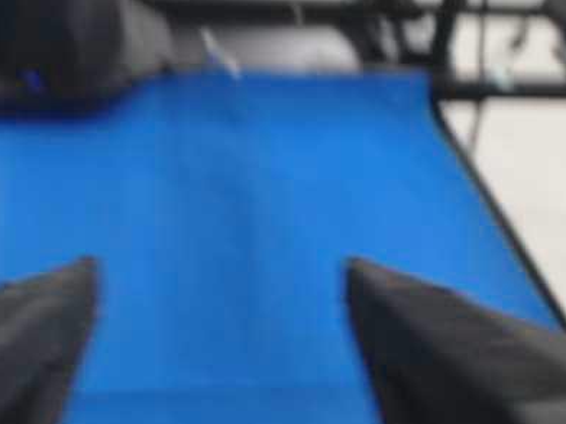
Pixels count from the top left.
Checking the surface at <19, 39> against the surface at <319, 22>, the farther from the camera turns out to be the surface at <319, 22>.
Looking through the camera, the surface at <294, 142> is about 686mm away.
From the camera's viewpoint, the farther of the surface at <239, 403> and the surface at <445, 375> is the surface at <239, 403>.
